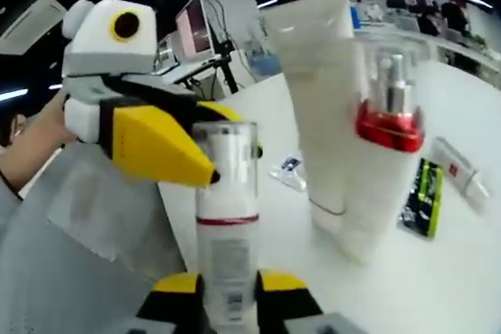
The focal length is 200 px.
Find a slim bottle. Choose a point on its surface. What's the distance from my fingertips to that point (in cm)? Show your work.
Where the fingertips would meet: pixel (247, 263), depth ~ 12.8 cm
Slim bottle: pixel (226, 240), depth ~ 8.8 cm
Forward = object depth - fingertip depth = 8.8 - 12.8 = -4.0 cm
Right of the fingertips ~ -1.3 cm
Down from the fingertips ~ -2.9 cm
Straight-line distance = sqrt(forward**2 + right**2 + down**2) = sqrt((-4.0)**2 + (-1.3)**2 + (-2.9)**2) = 5.1 cm
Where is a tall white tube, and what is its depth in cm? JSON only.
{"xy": [321, 110], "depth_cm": 10.4}
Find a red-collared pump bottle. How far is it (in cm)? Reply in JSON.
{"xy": [388, 158], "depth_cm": 7.2}
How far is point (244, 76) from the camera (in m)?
1.936
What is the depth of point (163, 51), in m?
1.316
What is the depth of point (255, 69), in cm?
333.6
